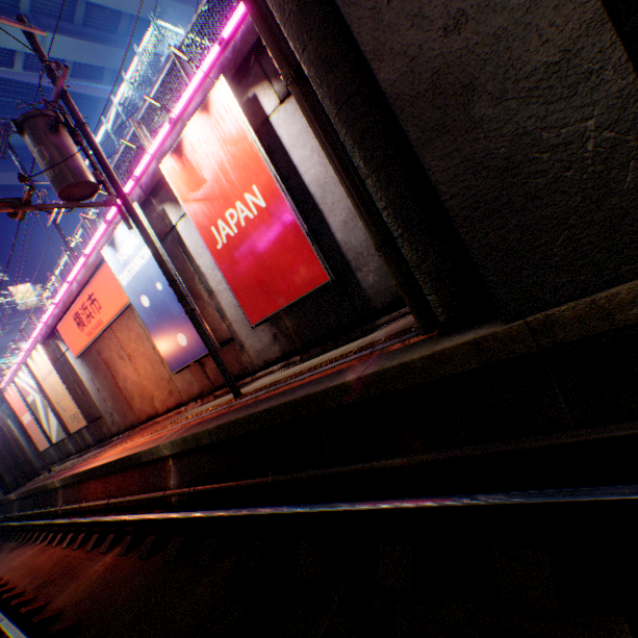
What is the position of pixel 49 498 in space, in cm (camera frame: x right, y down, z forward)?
(-1201, 798, 1506)

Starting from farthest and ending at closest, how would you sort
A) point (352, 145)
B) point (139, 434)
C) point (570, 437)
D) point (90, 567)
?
point (139, 434), point (90, 567), point (352, 145), point (570, 437)

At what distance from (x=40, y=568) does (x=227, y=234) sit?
9.12m

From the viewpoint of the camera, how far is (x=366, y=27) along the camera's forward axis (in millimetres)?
3059

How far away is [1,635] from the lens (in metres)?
5.41

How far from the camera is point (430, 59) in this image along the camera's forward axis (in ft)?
9.50

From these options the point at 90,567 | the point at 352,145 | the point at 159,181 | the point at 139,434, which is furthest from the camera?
the point at 139,434

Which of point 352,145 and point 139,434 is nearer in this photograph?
point 352,145

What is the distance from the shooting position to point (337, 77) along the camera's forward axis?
3695 mm

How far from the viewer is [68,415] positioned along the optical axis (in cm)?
1685

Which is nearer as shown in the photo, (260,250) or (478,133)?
(478,133)

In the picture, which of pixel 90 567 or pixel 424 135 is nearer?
pixel 424 135

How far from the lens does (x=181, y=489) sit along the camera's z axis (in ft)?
23.4

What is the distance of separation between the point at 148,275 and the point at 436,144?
881 centimetres

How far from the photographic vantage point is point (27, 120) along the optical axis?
6.67 m

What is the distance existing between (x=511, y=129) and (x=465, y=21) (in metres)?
0.94

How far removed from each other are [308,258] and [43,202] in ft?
51.3

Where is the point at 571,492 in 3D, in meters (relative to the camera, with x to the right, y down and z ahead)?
(1.71, 1.17, 2.23)

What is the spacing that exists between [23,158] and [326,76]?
51.2m

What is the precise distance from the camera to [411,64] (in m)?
2.97

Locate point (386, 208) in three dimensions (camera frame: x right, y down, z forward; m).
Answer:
(0.80, -1.31, 3.95)

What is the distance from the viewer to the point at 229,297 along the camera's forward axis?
9132mm

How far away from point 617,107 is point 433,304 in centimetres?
230
